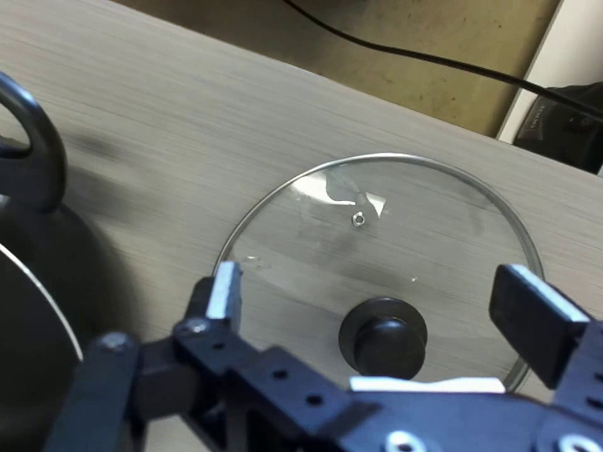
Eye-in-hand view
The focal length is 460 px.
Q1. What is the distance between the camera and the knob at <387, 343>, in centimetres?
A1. I'd say 31.2 cm.

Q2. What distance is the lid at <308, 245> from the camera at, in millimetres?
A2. 336 mm.

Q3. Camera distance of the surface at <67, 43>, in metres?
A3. I'd say 0.299 m.

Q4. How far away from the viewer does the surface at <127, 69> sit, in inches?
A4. About 11.9 in.

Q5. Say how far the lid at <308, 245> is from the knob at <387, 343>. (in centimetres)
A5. approx 8.6 cm

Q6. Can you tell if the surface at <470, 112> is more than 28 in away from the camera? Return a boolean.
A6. true

